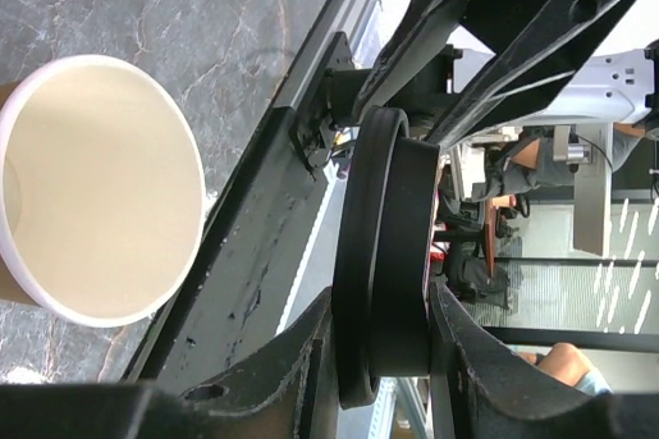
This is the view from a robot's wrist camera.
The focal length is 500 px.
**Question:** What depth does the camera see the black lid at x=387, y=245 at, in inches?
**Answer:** 4.7in.

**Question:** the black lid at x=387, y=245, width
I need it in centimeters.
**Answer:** 2.2cm.

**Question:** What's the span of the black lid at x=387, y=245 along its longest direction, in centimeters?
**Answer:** 7.3cm.

